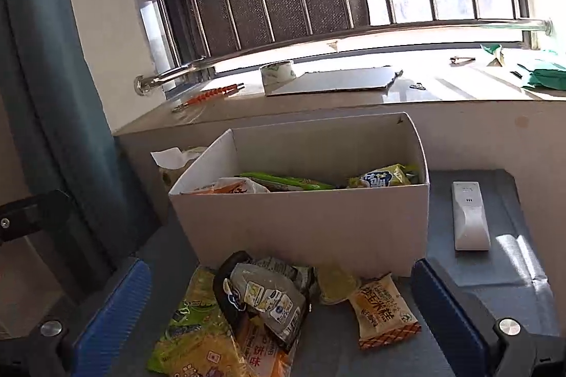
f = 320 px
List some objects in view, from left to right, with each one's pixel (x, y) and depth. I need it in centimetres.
1. orange snack packet: [226, 185]; 34.3 cm
2. black snack bag: [272, 290]; 27.8 cm
3. white cardboard box: [371, 232]; 29.6 cm
4. green snack packet: [395, 175]; 33.4 cm
5. green snack packet: [414, 174]; 34.4 cm

